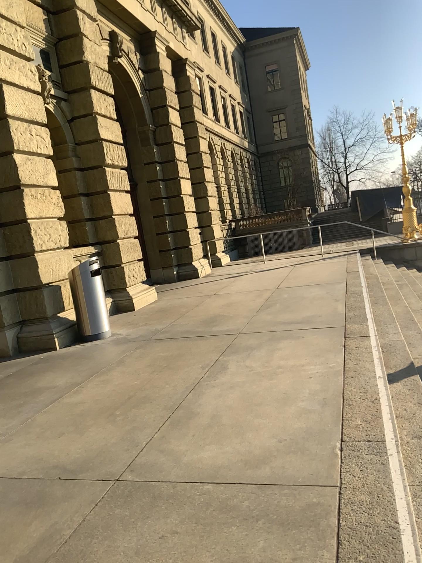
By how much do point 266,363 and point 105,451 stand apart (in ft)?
6.44

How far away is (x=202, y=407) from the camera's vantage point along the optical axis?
388 centimetres

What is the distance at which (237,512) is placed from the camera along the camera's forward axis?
96.6 inches

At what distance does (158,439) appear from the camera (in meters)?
3.40

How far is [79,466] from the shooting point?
10.4ft

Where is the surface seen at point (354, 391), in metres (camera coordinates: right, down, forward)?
(1.15, 0.93, 3.72)

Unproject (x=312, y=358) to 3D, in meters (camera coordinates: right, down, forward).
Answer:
(1.03, 0.84, 4.70)

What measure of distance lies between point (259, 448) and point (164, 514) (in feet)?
2.65

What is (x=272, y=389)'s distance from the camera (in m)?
4.06

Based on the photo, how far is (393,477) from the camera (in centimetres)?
256

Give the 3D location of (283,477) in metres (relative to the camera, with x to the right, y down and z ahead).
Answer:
(0.43, 1.17, 2.71)

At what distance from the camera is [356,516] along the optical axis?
90.2 inches

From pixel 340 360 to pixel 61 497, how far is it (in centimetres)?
279

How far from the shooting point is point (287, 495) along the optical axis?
254 cm

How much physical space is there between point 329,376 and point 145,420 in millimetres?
1672

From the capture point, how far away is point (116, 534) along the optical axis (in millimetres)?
2414
